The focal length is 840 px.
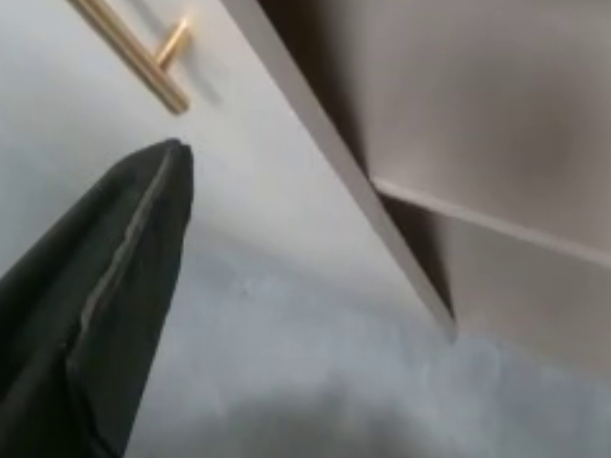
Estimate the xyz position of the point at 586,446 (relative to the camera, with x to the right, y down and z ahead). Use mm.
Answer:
(274, 212, 796)

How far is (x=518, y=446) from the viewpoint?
2.694ft

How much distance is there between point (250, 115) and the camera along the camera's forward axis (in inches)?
18.13

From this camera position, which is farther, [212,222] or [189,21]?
[212,222]

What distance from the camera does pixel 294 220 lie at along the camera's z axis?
616mm

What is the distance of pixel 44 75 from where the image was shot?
56.7cm

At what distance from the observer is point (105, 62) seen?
487 millimetres

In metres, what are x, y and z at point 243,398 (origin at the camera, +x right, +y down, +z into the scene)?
(-0.063, 0.182, 0.949)

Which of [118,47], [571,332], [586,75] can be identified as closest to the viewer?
[118,47]

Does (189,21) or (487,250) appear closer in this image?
(189,21)

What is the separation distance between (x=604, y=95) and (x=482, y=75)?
0.263 ft

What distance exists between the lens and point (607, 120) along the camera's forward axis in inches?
19.24

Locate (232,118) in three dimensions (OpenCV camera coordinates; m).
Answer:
(-0.038, -0.062, 0.477)

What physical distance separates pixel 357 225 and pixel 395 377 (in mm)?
376

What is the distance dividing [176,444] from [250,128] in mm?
567

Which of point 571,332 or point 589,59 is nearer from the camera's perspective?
point 589,59

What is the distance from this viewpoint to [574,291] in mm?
730

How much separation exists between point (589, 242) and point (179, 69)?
0.243 metres

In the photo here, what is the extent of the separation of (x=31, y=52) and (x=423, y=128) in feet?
0.791

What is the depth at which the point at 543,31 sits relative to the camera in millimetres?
528

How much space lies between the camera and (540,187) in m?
0.486

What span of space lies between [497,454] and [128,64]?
23.46 inches

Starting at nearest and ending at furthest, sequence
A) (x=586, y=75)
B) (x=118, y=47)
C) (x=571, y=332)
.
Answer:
1. (x=118, y=47)
2. (x=586, y=75)
3. (x=571, y=332)
